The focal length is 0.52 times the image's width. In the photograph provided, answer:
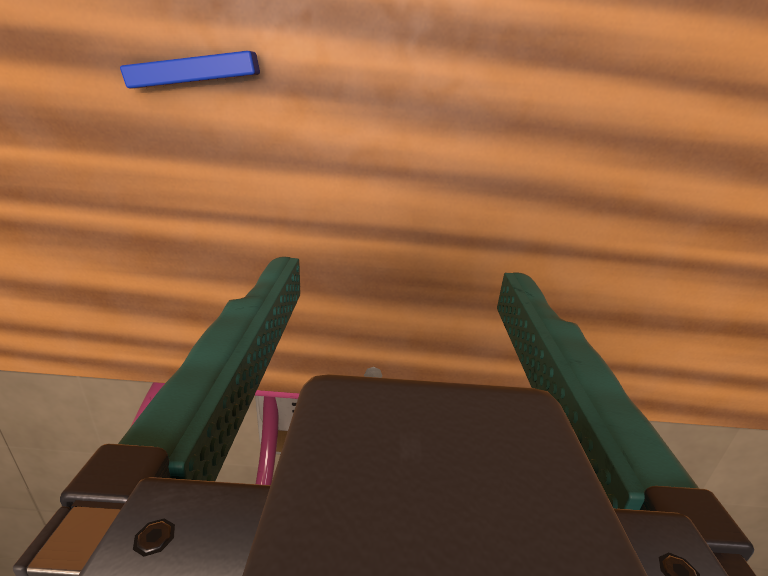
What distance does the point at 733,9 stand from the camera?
0.257 meters

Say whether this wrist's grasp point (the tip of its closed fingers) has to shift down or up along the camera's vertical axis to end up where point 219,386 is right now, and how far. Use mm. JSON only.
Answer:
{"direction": "down", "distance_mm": 24}

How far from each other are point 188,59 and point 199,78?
0.012 meters

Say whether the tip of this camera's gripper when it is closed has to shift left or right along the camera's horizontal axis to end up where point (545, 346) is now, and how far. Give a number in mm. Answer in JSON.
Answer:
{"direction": "right", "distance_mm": 40}

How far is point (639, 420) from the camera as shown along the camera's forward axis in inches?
3.62

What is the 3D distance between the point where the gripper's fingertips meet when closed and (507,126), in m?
0.186

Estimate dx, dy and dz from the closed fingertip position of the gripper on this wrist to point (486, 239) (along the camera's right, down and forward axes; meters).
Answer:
(0.075, -0.037, 0.162)

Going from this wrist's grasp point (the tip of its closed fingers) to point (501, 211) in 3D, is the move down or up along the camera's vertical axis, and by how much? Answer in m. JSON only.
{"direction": "up", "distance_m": 0.057}

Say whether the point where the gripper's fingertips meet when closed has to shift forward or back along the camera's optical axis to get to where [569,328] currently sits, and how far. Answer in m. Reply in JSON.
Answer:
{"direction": "back", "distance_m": 0.042}

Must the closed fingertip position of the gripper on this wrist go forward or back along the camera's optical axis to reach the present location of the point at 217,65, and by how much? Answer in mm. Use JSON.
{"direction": "forward", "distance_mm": 102}

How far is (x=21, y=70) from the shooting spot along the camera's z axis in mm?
290

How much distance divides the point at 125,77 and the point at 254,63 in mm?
87

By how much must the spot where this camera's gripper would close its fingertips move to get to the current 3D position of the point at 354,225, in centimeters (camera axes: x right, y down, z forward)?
(-3.0, -4.8, 16.1)

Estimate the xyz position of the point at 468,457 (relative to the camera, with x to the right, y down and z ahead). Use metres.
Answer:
(0.008, 0.016, 0.040)

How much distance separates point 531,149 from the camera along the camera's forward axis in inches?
11.76

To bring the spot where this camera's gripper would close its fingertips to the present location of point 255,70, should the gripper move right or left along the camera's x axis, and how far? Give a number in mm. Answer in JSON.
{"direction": "left", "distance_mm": 91}

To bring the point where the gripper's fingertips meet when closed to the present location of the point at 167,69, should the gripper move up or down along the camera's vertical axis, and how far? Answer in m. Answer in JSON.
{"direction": "up", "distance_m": 0.142}

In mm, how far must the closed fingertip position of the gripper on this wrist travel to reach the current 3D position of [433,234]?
170

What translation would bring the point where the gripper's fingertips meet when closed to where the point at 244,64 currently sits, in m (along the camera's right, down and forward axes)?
(-0.097, -0.144, 0.101)

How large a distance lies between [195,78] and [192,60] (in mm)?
10
